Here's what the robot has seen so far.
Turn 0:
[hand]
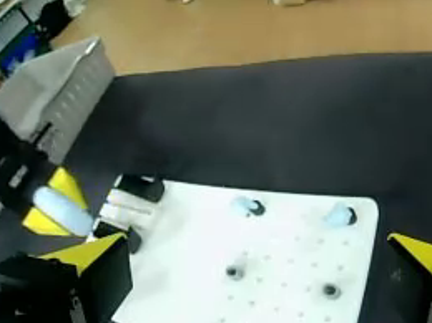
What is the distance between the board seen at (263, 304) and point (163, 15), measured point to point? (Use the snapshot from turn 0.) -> The Euclidean distance from the board seen at (263, 304) to point (163, 15) measures 267cm.
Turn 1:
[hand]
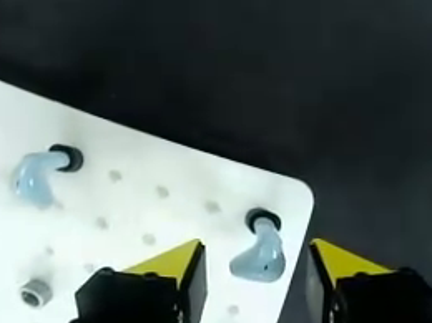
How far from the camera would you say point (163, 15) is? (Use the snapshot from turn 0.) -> Looking through the camera, point (163, 15) is about 258cm away.
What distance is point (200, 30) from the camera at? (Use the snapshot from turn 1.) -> The photo places point (200, 30) at a depth of 15cm.
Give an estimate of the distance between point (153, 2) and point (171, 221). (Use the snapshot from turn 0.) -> Taking depth into account, point (153, 2) and point (171, 221) are 297cm apart.
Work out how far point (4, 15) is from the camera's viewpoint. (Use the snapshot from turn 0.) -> Measured from the camera, point (4, 15) is 349cm away.
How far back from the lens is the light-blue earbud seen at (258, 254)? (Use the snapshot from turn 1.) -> The z-distance from the camera to the light-blue earbud seen at (258, 254) is 11cm.
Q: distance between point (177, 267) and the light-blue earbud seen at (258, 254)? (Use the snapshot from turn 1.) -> The actual distance between point (177, 267) and the light-blue earbud seen at (258, 254) is close to 3cm.
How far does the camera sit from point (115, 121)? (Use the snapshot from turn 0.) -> The photo places point (115, 121) at a depth of 52cm.
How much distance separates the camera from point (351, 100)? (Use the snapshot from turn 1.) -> The distance from the camera to point (351, 100) is 15cm.
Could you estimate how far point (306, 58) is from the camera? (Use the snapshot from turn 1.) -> The estimated depth of point (306, 58) from the camera is 15cm.
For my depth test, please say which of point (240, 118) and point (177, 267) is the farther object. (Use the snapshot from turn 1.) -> Out of point (240, 118) and point (177, 267), the one further from the camera is point (240, 118).
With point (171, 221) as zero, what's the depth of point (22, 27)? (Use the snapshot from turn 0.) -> Depth-wise, point (22, 27) exceeds point (171, 221) by 337cm.
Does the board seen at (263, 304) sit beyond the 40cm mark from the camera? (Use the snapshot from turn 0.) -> no
